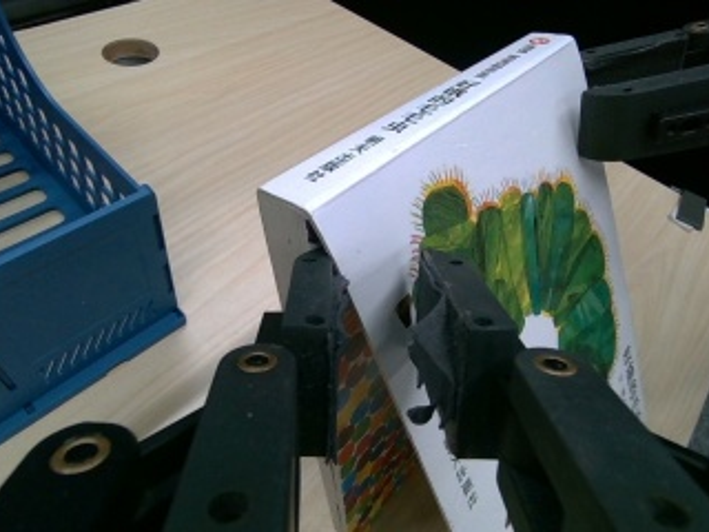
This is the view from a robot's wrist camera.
- Need the farther of the spot at pixel [1, 211] and the spot at pixel [320, 98] from the camera.
[a] the spot at pixel [320, 98] [b] the spot at pixel [1, 211]
- [a] the spot at pixel [320, 98]
- Need the farther of the spot at pixel [67, 185] and the spot at pixel [557, 324] from the camera.
[a] the spot at pixel [67, 185] [b] the spot at pixel [557, 324]
- [a] the spot at pixel [67, 185]
- Need the farther of the spot at pixel [169, 238] and the spot at pixel [495, 371] from the camera.
[a] the spot at pixel [495, 371] [b] the spot at pixel [169, 238]
- [b] the spot at pixel [169, 238]
- Range to the spot at pixel [16, 222]?
[a] 112.7 cm [b] 14.4 cm [c] 56.7 cm [d] 28.5 cm
- [d] 28.5 cm
- How much distance lies between the spot at pixel [557, 324] and the spot at pixel [1, 211], point to point?
[a] 22.5 cm [b] 32.2 cm [c] 15.7 cm
- [b] 32.2 cm
- Next, the distance between the spot at pixel [169, 238] and the spot at pixel [495, 371].
[a] 105.1 cm [b] 26.9 cm [c] 53.2 cm [d] 13.6 cm
- [b] 26.9 cm
